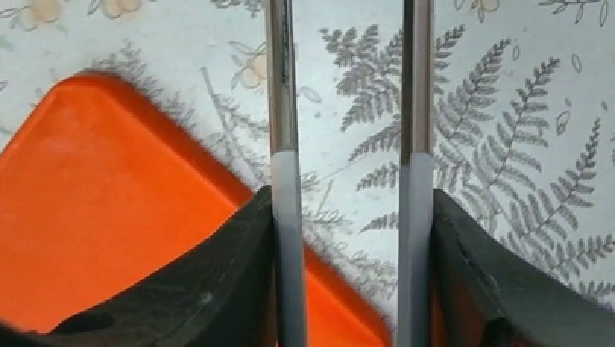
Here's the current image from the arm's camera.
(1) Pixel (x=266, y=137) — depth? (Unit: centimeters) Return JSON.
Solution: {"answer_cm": 27.0}
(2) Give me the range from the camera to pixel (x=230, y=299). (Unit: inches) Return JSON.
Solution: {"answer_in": 3.5}
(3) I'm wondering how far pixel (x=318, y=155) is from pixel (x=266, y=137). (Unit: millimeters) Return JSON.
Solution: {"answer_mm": 22}
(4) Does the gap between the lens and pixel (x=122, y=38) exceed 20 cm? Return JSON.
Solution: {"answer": true}
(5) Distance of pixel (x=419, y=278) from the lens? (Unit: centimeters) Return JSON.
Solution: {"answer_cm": 11.5}
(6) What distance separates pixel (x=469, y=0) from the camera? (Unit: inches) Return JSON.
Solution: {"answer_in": 9.4}
